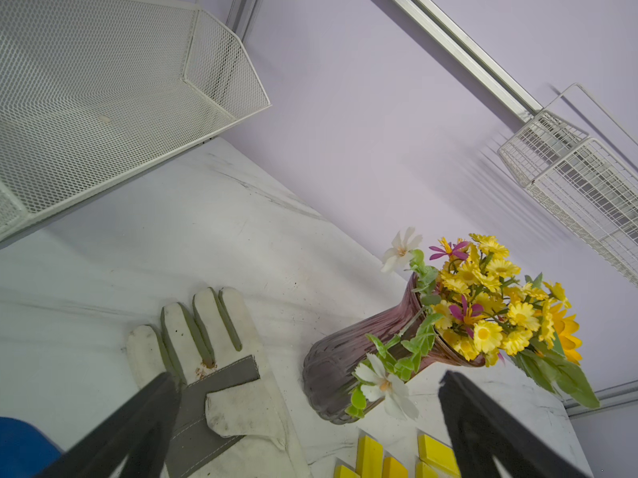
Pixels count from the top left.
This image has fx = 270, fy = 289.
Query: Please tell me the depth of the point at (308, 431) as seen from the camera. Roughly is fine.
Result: About 13in.
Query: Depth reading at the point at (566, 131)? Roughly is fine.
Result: About 17in.
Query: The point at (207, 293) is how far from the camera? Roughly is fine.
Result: About 14in.
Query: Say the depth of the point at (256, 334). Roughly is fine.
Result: About 15in.
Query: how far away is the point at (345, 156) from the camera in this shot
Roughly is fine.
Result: About 22in.
